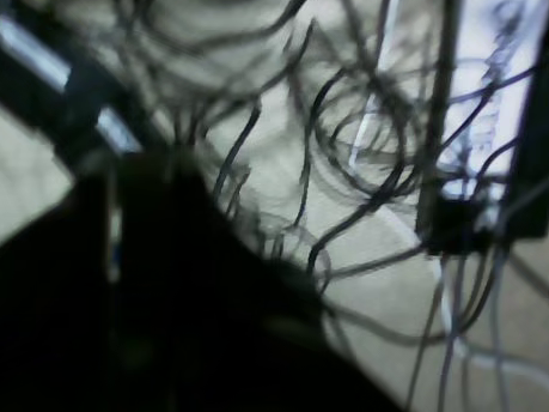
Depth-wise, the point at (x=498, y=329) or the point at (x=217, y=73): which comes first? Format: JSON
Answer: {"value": "point at (x=217, y=73)"}
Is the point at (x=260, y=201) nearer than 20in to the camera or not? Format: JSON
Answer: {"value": false}
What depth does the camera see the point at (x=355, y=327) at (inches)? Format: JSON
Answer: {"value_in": 32.3}
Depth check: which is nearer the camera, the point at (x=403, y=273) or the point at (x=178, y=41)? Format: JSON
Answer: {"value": "point at (x=178, y=41)"}
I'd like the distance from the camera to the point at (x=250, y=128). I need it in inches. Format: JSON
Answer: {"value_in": 28.3}
